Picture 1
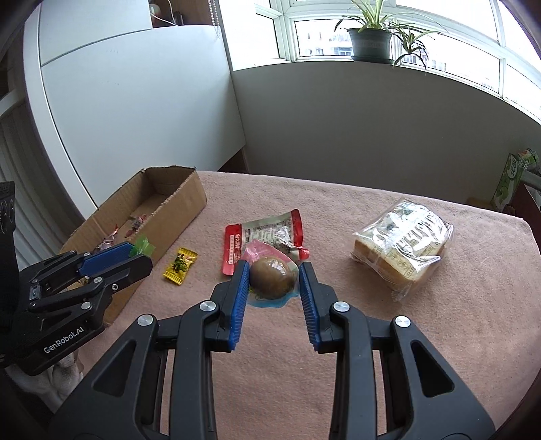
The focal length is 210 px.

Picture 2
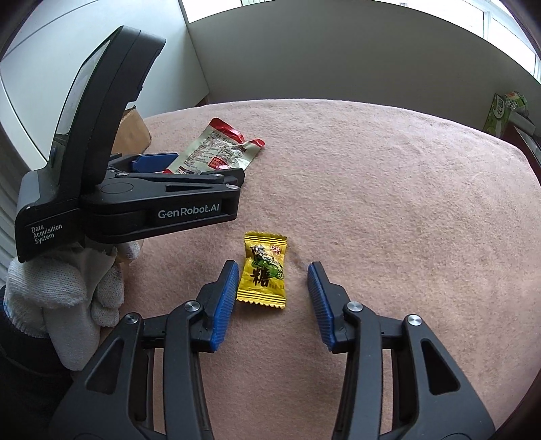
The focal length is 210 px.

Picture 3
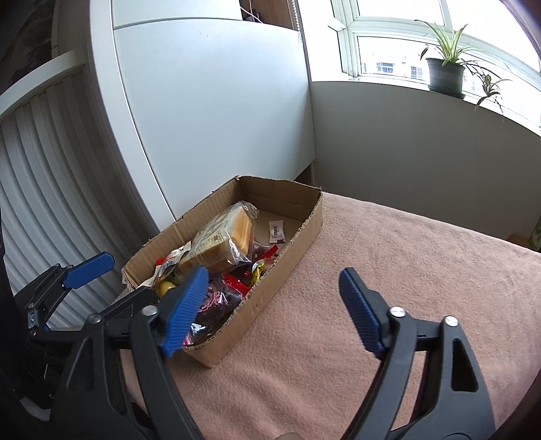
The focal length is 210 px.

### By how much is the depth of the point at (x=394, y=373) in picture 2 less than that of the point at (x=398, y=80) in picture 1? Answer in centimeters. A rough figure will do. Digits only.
40

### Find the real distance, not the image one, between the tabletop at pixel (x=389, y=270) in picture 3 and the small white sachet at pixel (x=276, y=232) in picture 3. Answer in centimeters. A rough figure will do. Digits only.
17

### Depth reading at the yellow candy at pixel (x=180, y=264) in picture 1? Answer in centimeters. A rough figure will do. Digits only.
23

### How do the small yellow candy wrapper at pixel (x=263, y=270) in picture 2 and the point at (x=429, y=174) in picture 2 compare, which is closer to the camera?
small yellow candy wrapper at pixel (x=263, y=270) in picture 2

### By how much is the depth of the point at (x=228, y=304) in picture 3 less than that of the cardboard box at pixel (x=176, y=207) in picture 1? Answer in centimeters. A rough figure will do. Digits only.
8

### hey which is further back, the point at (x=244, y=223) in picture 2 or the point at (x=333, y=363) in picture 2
point at (x=244, y=223) in picture 2

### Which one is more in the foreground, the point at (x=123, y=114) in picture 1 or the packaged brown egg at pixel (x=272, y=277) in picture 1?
packaged brown egg at pixel (x=272, y=277) in picture 1

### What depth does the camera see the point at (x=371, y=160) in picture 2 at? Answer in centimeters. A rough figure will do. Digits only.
17

